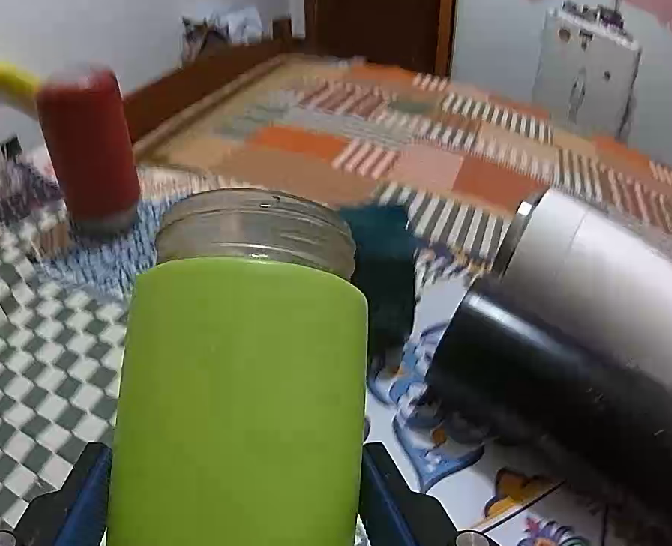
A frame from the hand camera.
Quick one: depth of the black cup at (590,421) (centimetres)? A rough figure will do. 17 centimetres or so.
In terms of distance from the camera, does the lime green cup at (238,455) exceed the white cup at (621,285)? No
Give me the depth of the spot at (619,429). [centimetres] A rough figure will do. Roughly 16 centimetres from the viewpoint.
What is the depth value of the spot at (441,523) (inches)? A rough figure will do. Its depth is about 3 inches.
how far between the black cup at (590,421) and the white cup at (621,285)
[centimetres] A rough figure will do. Best guess: 8 centimetres.
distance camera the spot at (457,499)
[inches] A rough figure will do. Roughly 7 inches from the viewpoint.
